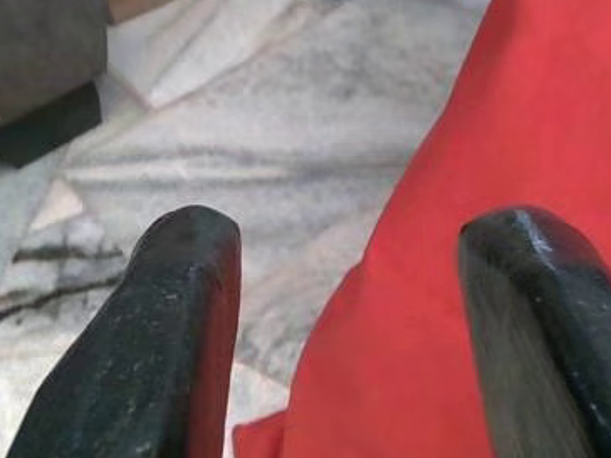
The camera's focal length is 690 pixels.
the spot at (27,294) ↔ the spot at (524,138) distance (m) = 0.57
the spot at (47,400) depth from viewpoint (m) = 0.06
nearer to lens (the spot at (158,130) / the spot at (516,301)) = spot at (516,301)
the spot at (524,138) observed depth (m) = 0.30
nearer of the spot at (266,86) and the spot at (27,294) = spot at (27,294)
